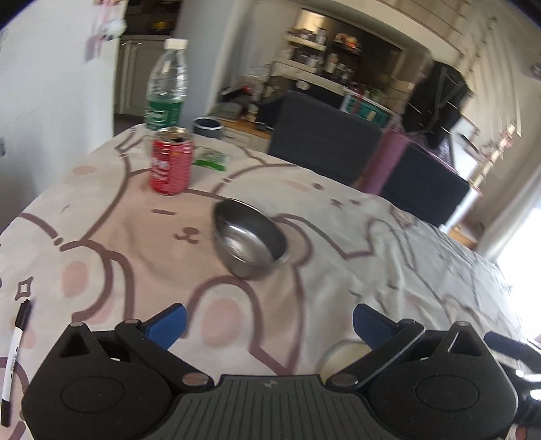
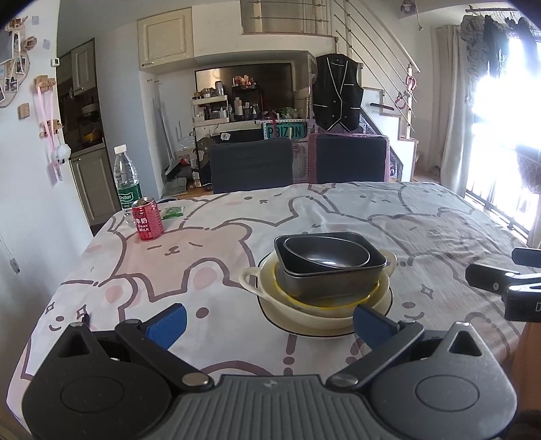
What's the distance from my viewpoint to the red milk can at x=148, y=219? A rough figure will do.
The camera is 54 cm from the red milk can at x=148, y=219.

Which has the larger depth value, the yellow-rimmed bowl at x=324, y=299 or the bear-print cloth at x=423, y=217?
The bear-print cloth is the farther one.

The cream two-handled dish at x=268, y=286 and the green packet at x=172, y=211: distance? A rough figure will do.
~47 cm

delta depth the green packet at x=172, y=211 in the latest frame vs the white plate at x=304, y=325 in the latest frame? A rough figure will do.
39 cm behind.

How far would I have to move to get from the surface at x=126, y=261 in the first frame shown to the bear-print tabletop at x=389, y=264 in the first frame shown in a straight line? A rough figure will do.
Close to 41 cm.

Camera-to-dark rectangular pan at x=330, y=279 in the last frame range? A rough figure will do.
About 28 cm from the camera.

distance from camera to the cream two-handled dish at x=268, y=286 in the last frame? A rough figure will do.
The cream two-handled dish at x=268, y=286 in the last frame sits about 33 cm away.

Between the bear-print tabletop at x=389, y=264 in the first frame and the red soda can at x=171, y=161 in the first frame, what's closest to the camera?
That's the red soda can.

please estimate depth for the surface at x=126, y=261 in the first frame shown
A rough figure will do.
Roughly 27 cm from the viewpoint.

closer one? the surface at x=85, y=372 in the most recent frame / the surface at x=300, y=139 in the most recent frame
That would be the surface at x=85, y=372 in the most recent frame.

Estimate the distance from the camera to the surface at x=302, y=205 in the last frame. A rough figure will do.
67 cm or so.

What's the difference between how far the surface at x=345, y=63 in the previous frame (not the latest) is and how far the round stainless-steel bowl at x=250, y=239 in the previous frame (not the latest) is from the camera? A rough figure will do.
It's 120 cm deeper.

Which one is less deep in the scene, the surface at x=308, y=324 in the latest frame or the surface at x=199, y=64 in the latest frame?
That's the surface at x=308, y=324 in the latest frame.

